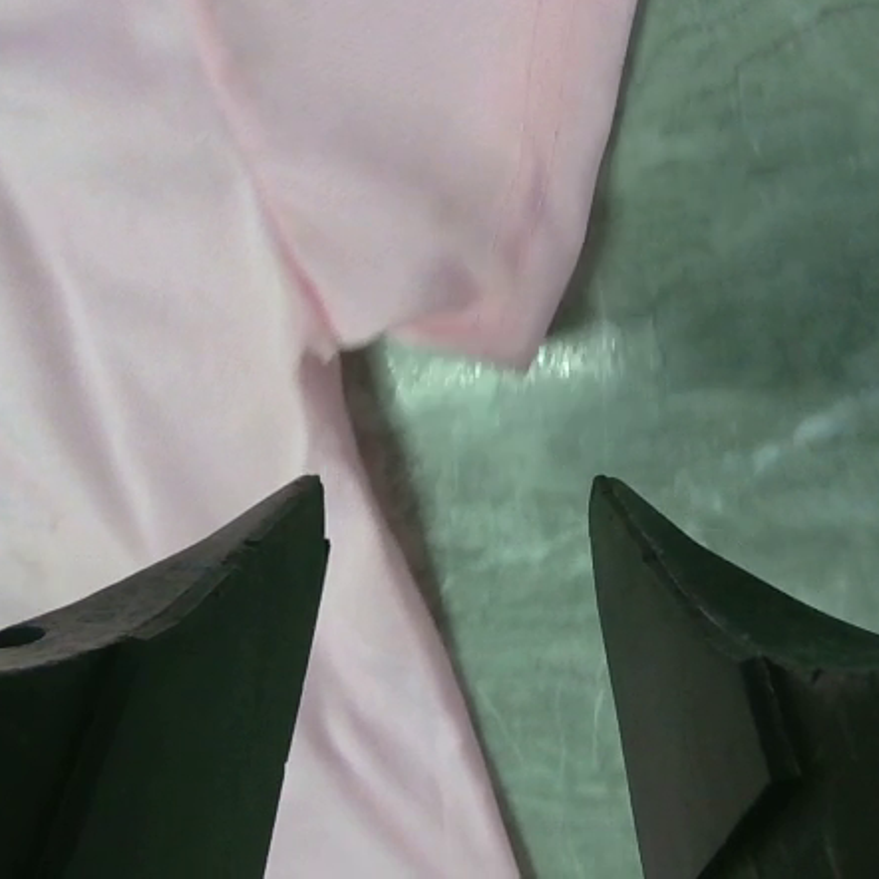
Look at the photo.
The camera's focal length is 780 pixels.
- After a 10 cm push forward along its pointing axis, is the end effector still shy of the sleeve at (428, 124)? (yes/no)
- No.
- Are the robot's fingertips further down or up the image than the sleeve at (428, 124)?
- Down.
